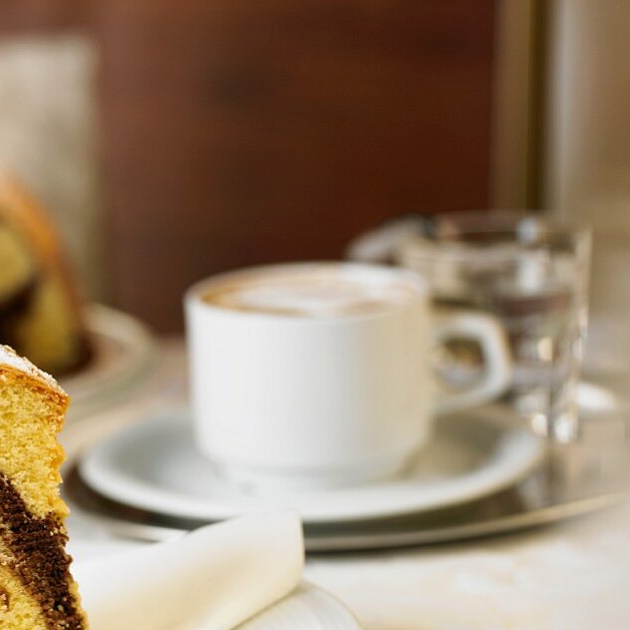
### What's the depth to the white coffee cup?
[a] 98.9 cm
[b] 144.1 cm
[c] 210.0 cm
[d] 67.8 cm
d

### Is the white saucer at (207, 494) in excess of 35 cm from the lens?
[a] Yes
[b] No
a

### Report the point-to-point distance between the white saucer at (207, 494) and the folded napkin at (114, 606).
[a] 26.9 cm
[b] 14.1 cm
[c] 51.3 cm
b

### Say the depth of the point at (551, 415).
[a] 76.5 cm
[b] 323.7 cm
[c] 37.2 cm
[d] 157.4 cm
a

